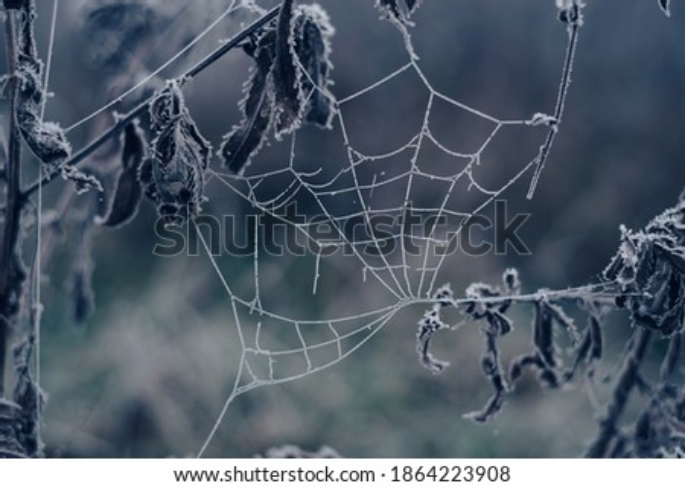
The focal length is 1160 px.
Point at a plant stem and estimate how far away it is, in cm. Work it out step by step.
Pixel: (556, 107)
Edge pixels: (530, 198), (579, 23)
Size in pixels = sqrt((579 - 530)^2 + (198 - 23)^2) = 182 px
Real size: about 5.4 cm
Depth = focal length * real size / size in pixels = 1160 * 5.4 / 182 = 34.4 cm
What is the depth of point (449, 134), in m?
0.366
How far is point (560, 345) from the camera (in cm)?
37.0
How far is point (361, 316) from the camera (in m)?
0.366
